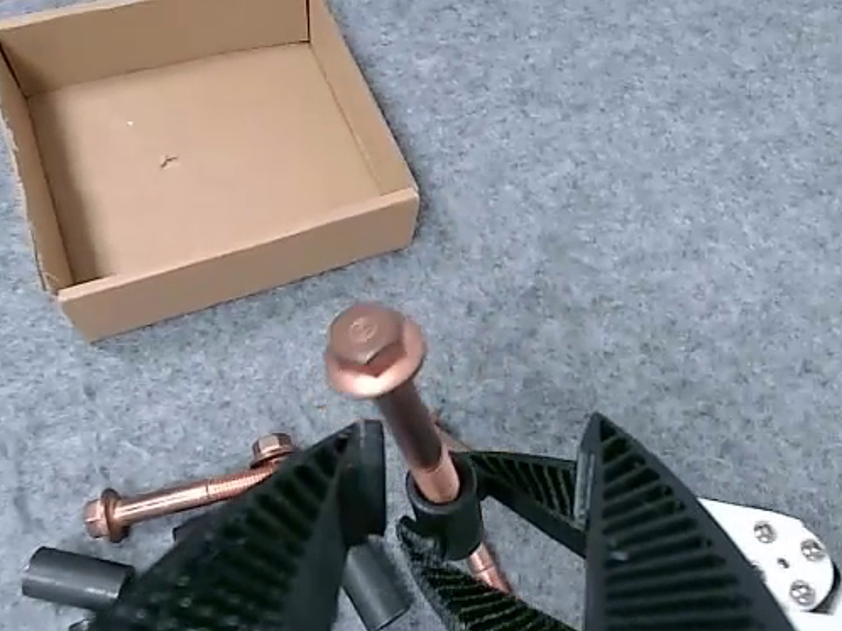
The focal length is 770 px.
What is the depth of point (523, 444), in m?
0.333
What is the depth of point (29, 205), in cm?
33.3
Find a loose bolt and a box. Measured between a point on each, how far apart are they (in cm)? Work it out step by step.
Loose bolt: pixel (173, 503), depth: about 30.6 cm
Box: pixel (234, 266), depth: about 33.2 cm
Offset across the image: about 9.7 cm
Depth offset = 33.2 - 30.6 = 2.6 cm
Straight-line distance = sqrt(offset across the image^2 + depth offset^2) = sqrt(9.7^2 + 2.6^2) = 10.0 cm
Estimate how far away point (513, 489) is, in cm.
22.0
